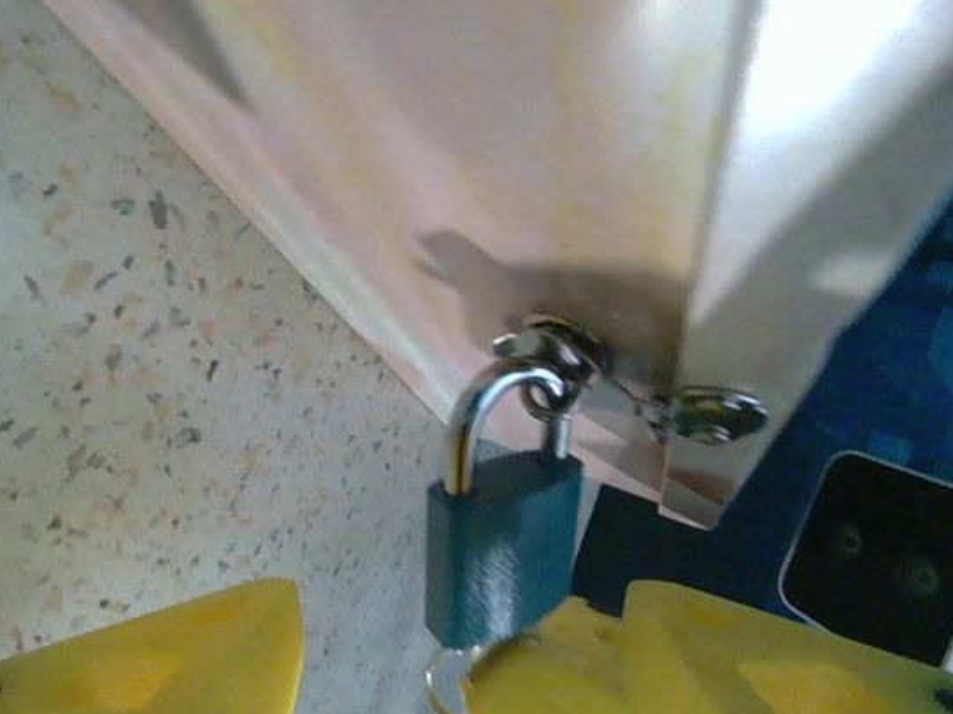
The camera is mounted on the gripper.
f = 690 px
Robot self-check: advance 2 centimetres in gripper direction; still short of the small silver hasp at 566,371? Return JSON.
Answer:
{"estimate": false}
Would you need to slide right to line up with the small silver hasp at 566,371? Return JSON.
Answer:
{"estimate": true}
